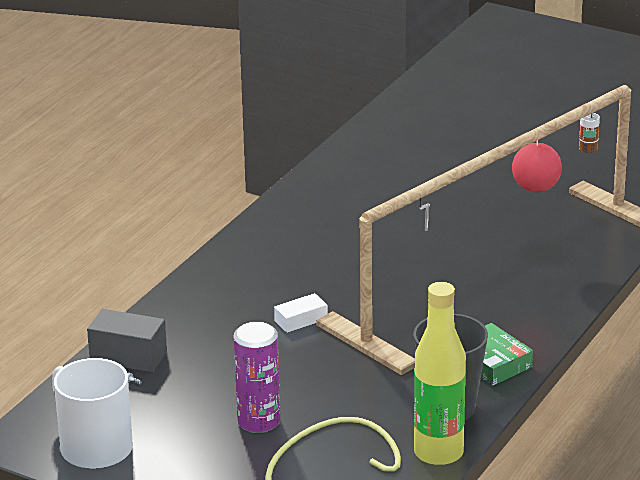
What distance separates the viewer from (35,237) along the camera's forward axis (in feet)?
14.20

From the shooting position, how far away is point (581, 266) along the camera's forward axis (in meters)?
2.96

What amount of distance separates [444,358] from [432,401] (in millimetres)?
60

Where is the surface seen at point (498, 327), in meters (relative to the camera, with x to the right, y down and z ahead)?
(0.230, 0.113, 2.785)

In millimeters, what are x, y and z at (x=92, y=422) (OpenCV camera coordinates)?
(-269, 216, 2554)

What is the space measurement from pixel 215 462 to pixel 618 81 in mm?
1151

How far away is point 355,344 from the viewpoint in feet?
9.16

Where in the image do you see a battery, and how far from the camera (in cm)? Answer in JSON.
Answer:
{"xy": [589, 133], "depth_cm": 295.7}

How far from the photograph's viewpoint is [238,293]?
9.564 feet

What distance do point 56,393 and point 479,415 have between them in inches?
20.56

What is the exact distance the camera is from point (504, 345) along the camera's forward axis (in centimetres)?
275.0

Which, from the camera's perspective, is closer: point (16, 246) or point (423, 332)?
point (423, 332)

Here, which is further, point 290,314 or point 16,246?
point 16,246

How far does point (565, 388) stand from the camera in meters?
3.85

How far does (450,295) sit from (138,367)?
1.588ft

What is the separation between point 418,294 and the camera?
9.533 ft

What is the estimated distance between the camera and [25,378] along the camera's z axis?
390.6 centimetres

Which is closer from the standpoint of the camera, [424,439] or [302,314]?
[424,439]
